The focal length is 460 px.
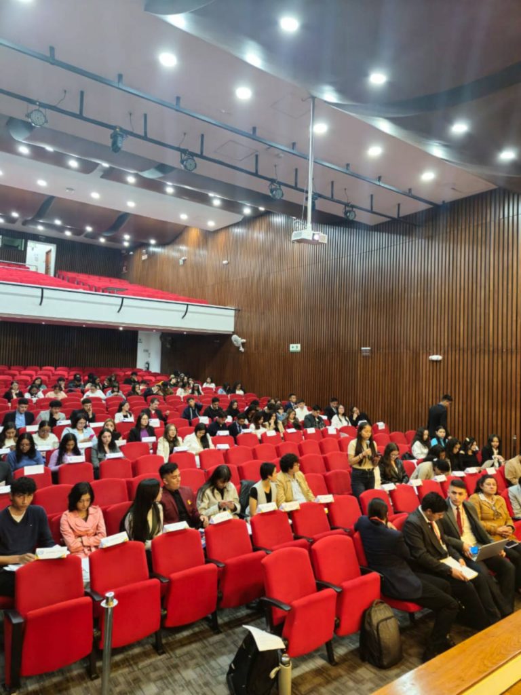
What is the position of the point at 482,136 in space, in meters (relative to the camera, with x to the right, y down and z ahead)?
(2.52, -2.40, 5.21)

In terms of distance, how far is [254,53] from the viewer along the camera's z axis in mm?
4480

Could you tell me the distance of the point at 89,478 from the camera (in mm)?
4840

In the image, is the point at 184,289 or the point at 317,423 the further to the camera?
the point at 184,289

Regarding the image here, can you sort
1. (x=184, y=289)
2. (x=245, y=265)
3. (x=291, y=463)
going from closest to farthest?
(x=291, y=463) < (x=245, y=265) < (x=184, y=289)

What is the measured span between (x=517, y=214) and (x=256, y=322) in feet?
25.5

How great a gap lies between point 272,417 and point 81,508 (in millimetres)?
5004

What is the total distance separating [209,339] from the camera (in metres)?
16.0

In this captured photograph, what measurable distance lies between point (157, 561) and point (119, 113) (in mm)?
6404

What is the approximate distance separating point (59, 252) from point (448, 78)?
62.8ft

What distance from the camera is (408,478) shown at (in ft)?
19.4

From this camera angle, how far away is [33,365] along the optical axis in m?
17.2

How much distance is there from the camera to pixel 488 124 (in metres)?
4.94

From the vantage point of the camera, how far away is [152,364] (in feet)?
62.1

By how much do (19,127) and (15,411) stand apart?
4.60 m

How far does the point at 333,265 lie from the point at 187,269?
300 inches

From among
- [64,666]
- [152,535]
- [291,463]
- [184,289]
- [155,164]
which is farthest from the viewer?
[184,289]

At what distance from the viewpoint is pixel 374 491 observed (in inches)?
178

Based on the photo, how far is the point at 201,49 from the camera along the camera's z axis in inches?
207

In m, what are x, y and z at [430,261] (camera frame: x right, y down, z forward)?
(3.55, -1.79, 9.60)

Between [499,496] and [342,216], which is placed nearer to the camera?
[499,496]

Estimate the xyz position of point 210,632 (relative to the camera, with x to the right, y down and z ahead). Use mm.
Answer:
(-353, 2017, 3258)

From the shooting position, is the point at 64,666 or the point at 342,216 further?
the point at 342,216
